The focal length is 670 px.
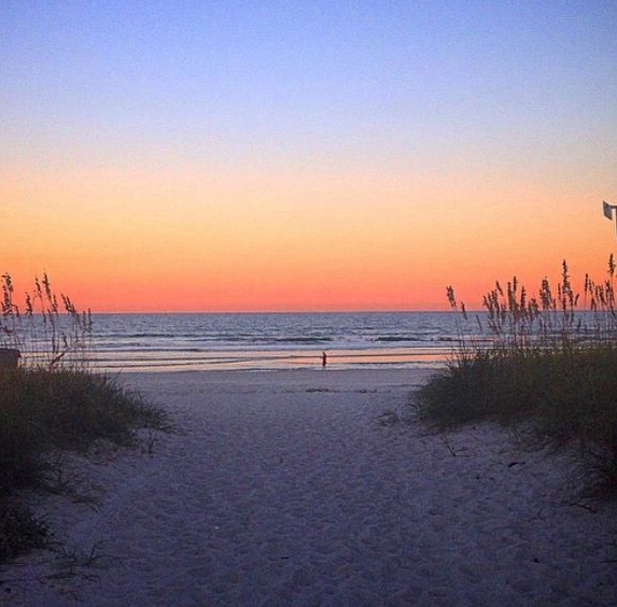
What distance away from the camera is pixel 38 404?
8.66 metres

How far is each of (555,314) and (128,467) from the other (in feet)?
22.7

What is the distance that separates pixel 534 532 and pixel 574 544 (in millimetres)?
465

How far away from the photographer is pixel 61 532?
605 centimetres

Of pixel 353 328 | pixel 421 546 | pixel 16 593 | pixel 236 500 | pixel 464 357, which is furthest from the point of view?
pixel 353 328

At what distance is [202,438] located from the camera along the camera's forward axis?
10.8 meters

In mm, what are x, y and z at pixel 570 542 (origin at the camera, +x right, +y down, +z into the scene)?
(2157, 1979, 5600)

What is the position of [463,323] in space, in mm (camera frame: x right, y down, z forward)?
(17430, 2266, 75666)

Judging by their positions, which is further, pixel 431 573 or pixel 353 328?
pixel 353 328

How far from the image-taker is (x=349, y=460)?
9249 millimetres

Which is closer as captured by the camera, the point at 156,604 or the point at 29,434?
the point at 156,604

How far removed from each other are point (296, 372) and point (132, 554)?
1863 centimetres

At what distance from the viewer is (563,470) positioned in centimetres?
693

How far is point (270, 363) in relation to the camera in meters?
30.3

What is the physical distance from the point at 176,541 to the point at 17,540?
1449mm

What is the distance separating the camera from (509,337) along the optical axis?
11.4m

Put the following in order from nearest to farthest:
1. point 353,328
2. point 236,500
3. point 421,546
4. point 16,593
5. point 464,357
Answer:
1. point 16,593
2. point 421,546
3. point 236,500
4. point 464,357
5. point 353,328

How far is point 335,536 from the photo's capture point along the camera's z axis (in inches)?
250

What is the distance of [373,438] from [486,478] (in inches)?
119

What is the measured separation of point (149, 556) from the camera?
5856mm

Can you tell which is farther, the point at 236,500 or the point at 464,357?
the point at 464,357

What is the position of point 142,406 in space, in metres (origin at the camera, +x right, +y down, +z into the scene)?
(-2.83, 1.76, 11.33)

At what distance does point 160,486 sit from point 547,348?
6056mm
